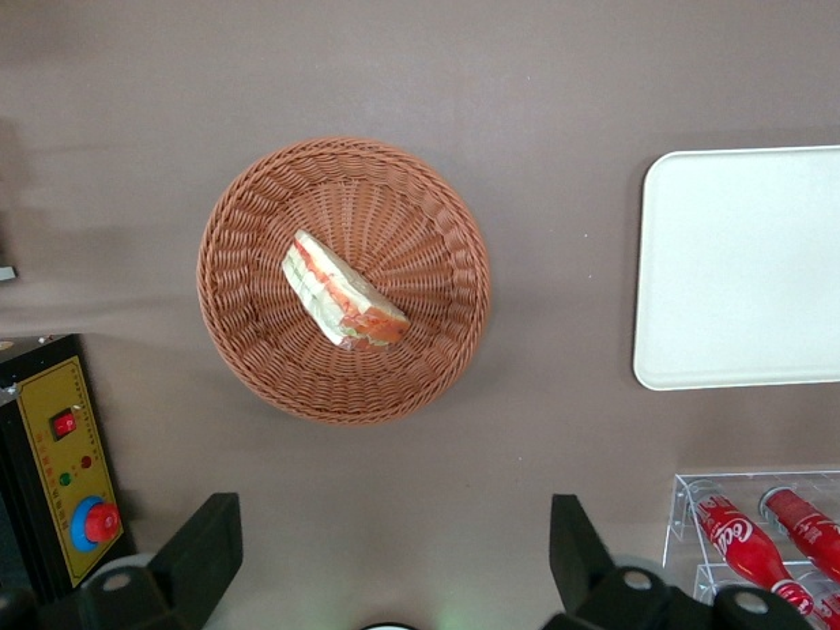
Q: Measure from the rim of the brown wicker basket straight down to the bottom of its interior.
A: 0.045 m
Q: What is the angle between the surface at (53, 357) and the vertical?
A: 1 degree
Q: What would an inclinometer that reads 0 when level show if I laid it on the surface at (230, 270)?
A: 58 degrees
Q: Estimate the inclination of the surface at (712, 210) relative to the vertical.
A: 90 degrees
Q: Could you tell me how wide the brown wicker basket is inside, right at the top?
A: 0.272 m
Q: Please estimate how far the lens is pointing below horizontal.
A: 77 degrees
